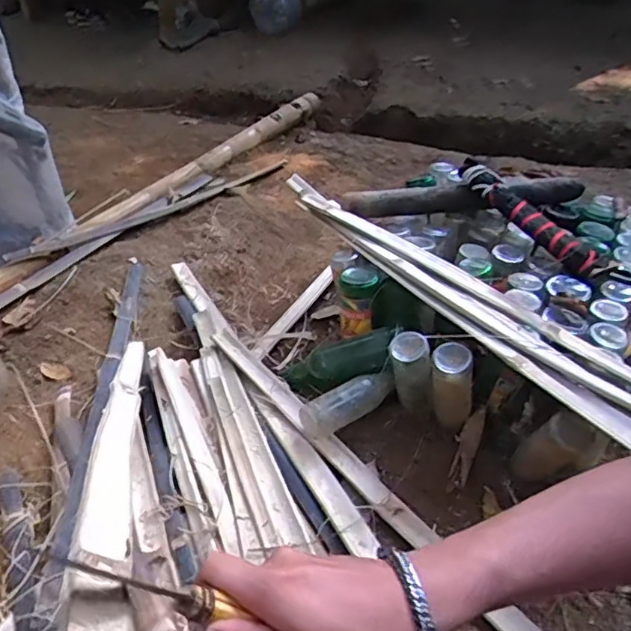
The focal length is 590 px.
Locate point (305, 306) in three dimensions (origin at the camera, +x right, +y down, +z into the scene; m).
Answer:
(-0.021, -0.019, 1.266)

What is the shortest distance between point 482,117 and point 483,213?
1.38 meters

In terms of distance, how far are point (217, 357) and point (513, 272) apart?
557mm

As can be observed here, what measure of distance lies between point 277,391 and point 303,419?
98mm

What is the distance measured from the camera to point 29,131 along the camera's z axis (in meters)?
1.56

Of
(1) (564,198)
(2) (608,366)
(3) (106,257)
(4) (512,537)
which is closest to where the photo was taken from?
(4) (512,537)

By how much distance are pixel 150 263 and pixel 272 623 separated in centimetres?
125.5

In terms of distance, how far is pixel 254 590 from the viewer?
1.086ft

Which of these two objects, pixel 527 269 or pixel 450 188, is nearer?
pixel 527 269

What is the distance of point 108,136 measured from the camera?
2504 millimetres

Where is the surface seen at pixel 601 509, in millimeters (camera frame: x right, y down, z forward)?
(185, 125, 382)

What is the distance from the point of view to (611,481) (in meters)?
0.40

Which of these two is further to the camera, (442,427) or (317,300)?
(317,300)

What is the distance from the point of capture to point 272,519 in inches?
33.44

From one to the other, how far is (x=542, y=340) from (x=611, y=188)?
48.59 inches

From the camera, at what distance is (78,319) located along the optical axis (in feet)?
4.26

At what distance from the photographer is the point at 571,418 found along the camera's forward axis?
2.497 ft

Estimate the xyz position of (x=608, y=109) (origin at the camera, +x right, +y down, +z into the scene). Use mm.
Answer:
(1262, -888, 2523)

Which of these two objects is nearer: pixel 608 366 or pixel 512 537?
pixel 512 537

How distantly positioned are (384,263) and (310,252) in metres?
0.49

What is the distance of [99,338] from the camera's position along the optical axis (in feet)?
4.08

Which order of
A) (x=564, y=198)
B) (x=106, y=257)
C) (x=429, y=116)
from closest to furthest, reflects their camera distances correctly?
(x=564, y=198) < (x=106, y=257) < (x=429, y=116)

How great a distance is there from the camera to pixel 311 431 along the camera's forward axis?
0.96 metres
